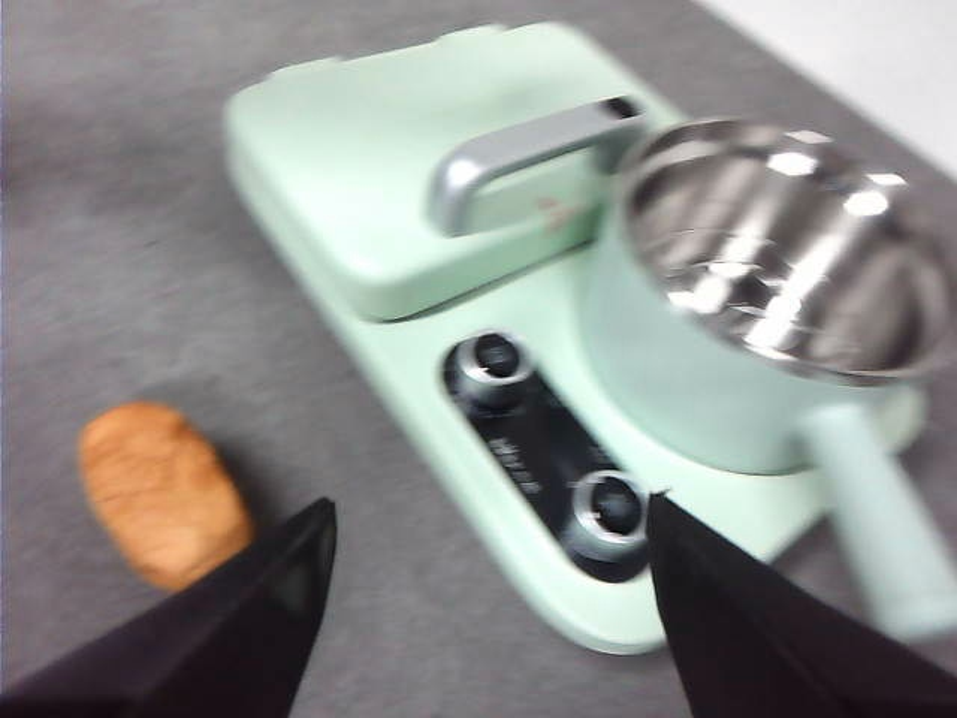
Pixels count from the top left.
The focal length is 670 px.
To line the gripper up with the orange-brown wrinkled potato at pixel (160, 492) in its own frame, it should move 13.7 cm left and 8.2 cm down.
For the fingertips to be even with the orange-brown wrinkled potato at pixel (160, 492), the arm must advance 13.7 cm.
